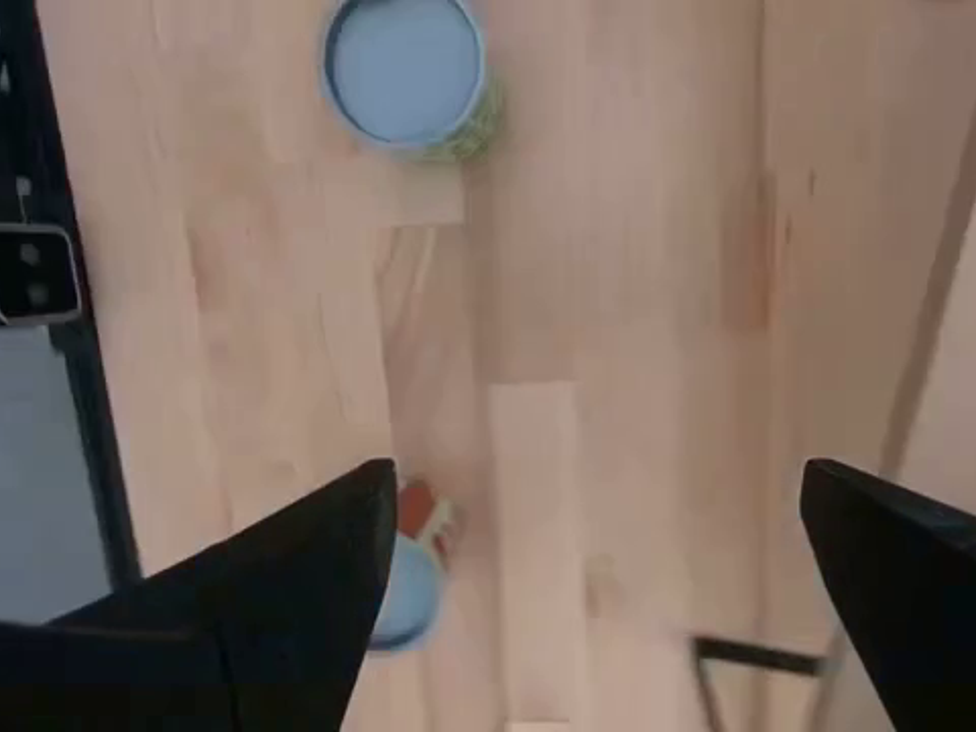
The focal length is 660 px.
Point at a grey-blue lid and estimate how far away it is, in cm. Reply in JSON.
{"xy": [401, 57], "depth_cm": 25.2}
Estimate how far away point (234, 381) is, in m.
0.33
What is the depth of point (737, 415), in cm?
31.9
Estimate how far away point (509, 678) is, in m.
0.35
